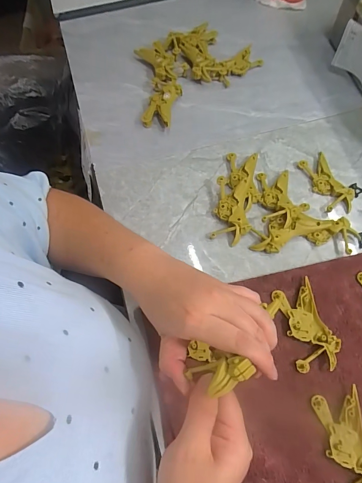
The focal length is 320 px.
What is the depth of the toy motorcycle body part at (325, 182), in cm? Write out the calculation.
Edge pixels: (316, 160), (350, 211)
Real span ≈ 8.9 cm
Apparent span = sqrt((350 - 316)^2 + (211 - 160)^2) = 61 px
Distance from the camera = focal length * real span / apparent span = 320 * 8.9 / 61 = 46.7 cm
